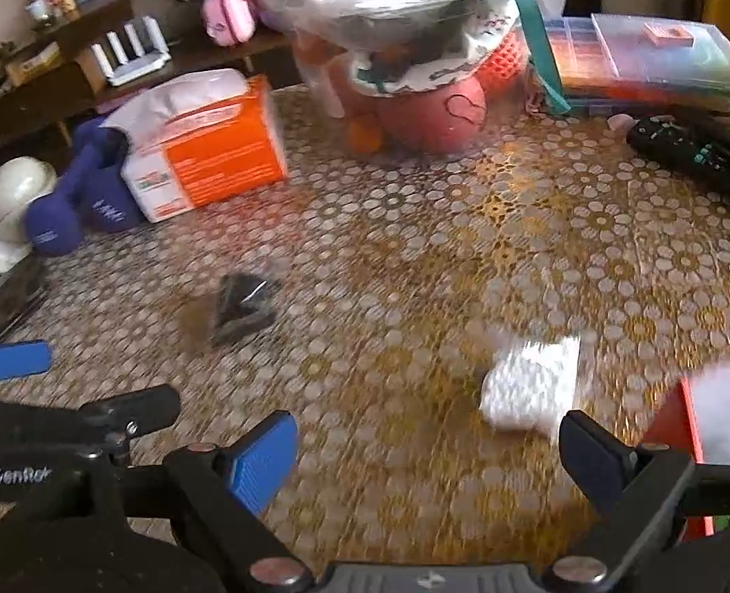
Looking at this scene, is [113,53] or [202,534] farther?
[113,53]

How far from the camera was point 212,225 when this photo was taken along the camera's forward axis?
41.9 cm

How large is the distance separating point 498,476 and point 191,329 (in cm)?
23.0

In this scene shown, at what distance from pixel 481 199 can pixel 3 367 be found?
330 mm

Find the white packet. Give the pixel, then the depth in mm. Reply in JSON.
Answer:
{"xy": [530, 391], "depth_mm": 245}

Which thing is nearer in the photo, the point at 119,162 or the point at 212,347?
the point at 212,347

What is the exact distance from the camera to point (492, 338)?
0.294 metres

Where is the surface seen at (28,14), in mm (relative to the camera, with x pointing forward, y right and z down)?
(1547, -1426, -1134)

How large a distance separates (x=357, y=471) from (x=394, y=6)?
0.903 ft

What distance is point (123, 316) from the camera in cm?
38.0

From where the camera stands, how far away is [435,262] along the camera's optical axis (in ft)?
1.113

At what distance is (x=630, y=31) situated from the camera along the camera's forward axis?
0.398 metres

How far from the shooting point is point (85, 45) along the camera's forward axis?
1510 millimetres

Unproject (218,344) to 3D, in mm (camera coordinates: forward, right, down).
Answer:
(333, -98, 31)

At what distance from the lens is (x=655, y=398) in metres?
0.244

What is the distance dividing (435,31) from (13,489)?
1.176 feet

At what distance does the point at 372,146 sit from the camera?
1.387 ft

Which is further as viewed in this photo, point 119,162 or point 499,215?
point 119,162
